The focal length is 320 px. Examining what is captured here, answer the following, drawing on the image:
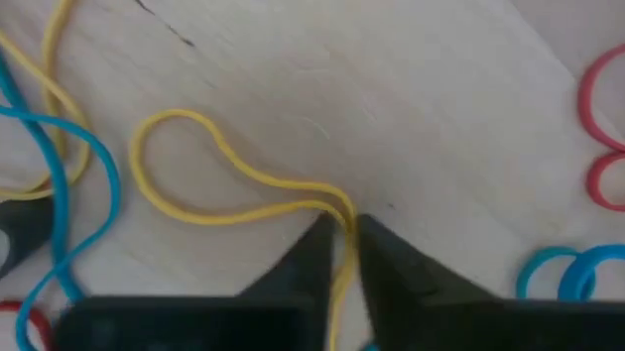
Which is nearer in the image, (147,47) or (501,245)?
(147,47)

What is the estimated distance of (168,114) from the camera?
0.257 ft

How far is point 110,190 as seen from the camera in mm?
83

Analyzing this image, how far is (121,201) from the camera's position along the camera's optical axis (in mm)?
84

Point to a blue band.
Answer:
[81, 184]

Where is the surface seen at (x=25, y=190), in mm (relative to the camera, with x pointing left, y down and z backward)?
(73, 4, -81)

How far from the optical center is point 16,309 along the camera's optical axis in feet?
0.298

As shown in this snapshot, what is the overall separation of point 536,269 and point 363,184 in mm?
61

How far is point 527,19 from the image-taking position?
0.077 m

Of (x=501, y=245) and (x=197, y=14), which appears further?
(x=501, y=245)

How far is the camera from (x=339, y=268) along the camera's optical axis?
0.094m

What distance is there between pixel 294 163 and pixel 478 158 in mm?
50

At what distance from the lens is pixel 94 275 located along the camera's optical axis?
89mm

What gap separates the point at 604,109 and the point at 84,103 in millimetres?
132

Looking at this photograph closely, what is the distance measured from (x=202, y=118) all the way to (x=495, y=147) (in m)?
0.077

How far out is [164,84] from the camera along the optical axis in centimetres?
7.6

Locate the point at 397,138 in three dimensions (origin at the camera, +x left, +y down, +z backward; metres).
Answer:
(-0.022, -0.010, -0.083)

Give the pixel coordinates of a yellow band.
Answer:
(210,179)
